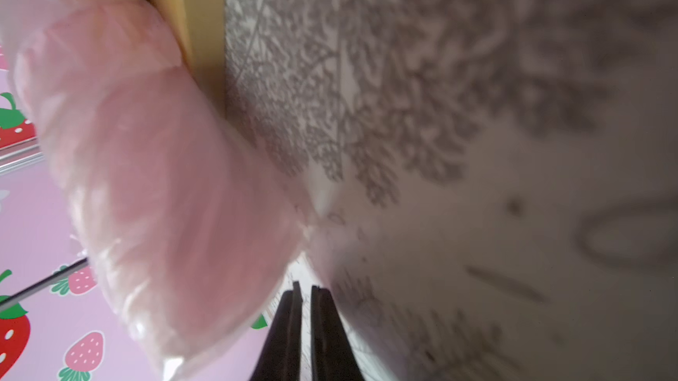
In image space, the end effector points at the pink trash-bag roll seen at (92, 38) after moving up.
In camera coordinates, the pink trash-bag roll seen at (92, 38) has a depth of 7.3 cm.
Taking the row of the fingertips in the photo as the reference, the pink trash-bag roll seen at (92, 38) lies above it.
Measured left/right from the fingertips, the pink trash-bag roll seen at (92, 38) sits 6.0 cm to the left.
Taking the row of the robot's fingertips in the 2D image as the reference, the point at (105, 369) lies below it.
